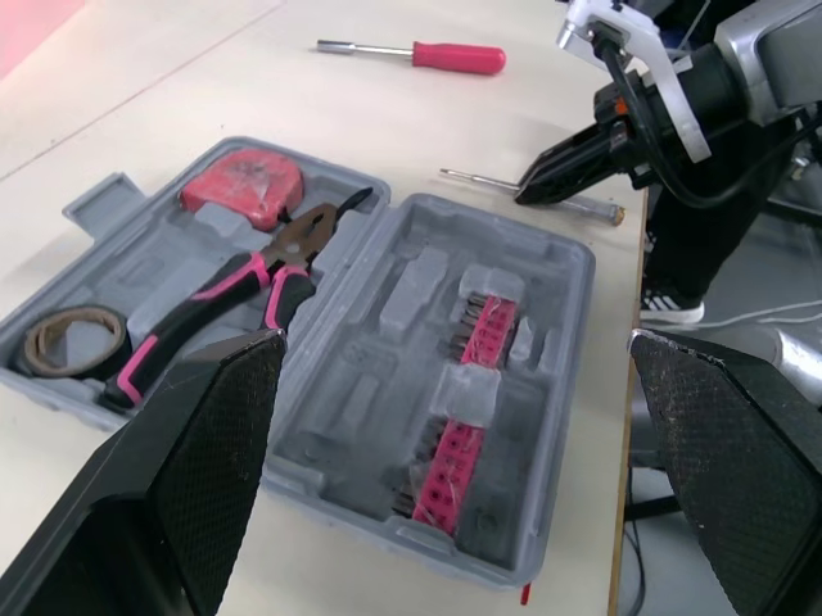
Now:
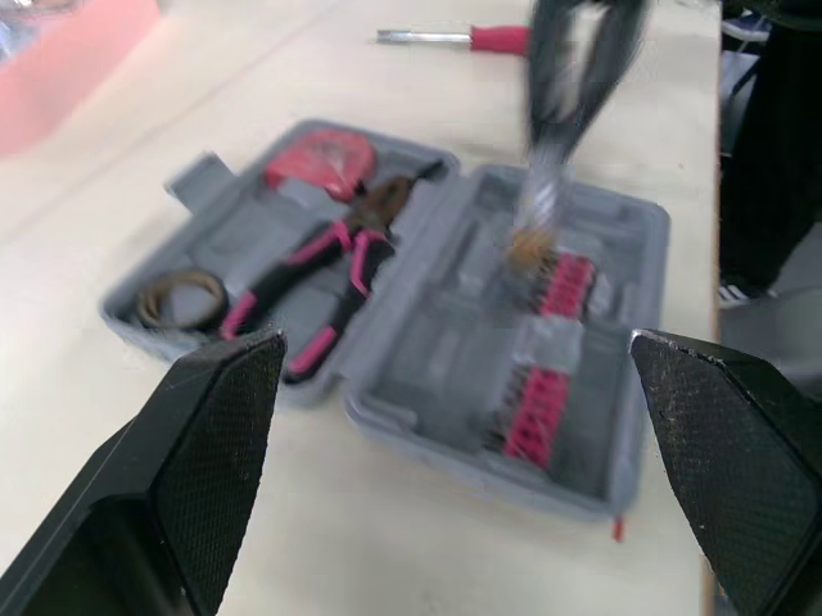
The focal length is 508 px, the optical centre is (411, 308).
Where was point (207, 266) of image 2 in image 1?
[109, 301]
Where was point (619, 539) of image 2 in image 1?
[527, 602]
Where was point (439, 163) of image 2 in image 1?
[369, 191]
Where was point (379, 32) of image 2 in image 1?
[320, 43]
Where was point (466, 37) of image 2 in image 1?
[410, 53]
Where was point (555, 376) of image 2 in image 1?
[470, 431]
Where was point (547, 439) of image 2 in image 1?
[457, 502]
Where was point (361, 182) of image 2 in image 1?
[285, 210]
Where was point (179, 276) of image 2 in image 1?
[76, 313]
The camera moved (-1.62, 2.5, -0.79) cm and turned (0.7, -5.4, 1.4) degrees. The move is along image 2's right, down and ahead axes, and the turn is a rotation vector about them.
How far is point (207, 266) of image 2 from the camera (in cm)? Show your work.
Match in image 1: (109, 301)
Lens distortion: small
Corrected for the turn = (109, 301) rotated by (-0.7, 5.4, -1.4) degrees = (171, 314)
Shift in y = 314 - 266 = 48 px
Pixels from centre = 314 - 308 = 6 px
Depth = (focal length * move down - pixels from centre * move ahead) / shift = (508 * 2.5 - 6 * (-0.79)) / 48 = (1270 - (-4.74)) / 48 = 1274.74 / 48 = 26.6 cm
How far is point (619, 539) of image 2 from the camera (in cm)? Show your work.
Match in image 1: (527, 602)
Lens distortion: small
Corrected for the turn = (527, 602) rotated by (-0.7, 5.4, -1.4) degrees = (587, 615)
Shift in y = 615 - 539 = 76 px
Pixels from centre = 615 - 308 = 307 px
Depth = (focal length * move down - pixels from centre * move ahead) / shift = (508 * 2.5 - 307 * (-0.79)) / 76 = (1270 - (-242.53)) / 76 = 1512.53 / 76 = 19.9 cm
